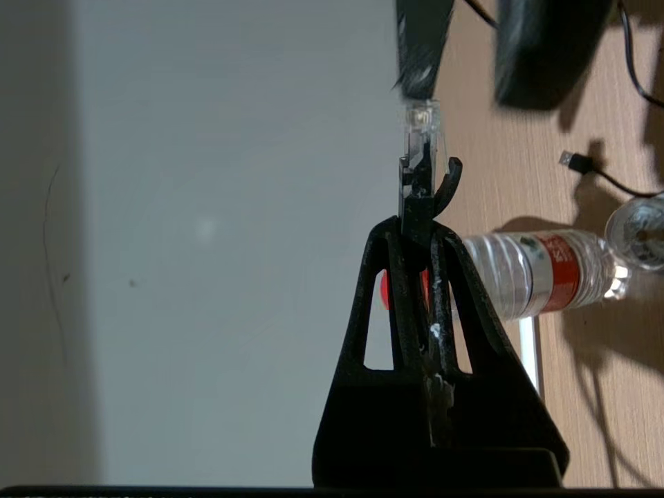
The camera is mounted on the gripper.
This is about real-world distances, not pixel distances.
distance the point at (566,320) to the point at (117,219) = 0.43 m.
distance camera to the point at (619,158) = 0.37 m.
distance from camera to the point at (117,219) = 0.40 m.
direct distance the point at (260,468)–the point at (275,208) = 0.26 m.
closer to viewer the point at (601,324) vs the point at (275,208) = The point at (601,324).
